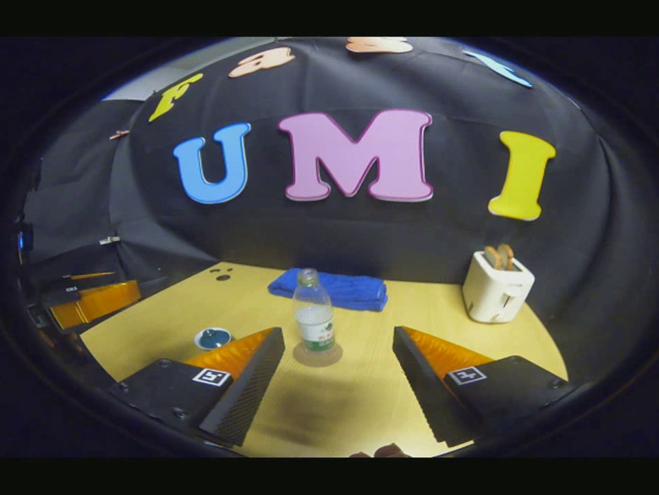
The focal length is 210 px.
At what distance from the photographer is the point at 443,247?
516 mm

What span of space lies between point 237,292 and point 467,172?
2.452 ft

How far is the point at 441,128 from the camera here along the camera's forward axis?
333 mm

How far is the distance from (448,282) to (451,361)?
58.8 centimetres

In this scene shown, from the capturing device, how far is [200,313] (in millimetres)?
476

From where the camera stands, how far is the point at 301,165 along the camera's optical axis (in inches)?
18.83

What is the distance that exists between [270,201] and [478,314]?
25.45 inches

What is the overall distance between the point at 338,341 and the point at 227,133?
687 mm

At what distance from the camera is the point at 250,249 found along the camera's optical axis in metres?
0.699

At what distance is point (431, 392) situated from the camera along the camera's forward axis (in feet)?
0.206

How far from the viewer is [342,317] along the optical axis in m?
0.478

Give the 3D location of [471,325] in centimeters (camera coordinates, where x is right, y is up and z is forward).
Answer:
(34.6, -20.7, 37.6)

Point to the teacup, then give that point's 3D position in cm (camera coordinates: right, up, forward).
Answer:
(213, 339), at (-26.0, -22.0, 35.5)

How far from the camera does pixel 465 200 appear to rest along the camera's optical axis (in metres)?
0.417

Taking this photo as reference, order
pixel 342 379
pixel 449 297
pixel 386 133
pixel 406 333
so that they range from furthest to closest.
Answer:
pixel 449 297 > pixel 386 133 > pixel 342 379 > pixel 406 333

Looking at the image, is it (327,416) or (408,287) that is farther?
(408,287)

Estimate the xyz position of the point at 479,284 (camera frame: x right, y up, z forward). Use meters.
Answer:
(0.368, -0.095, 0.399)

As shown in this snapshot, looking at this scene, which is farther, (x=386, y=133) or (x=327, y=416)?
(x=386, y=133)
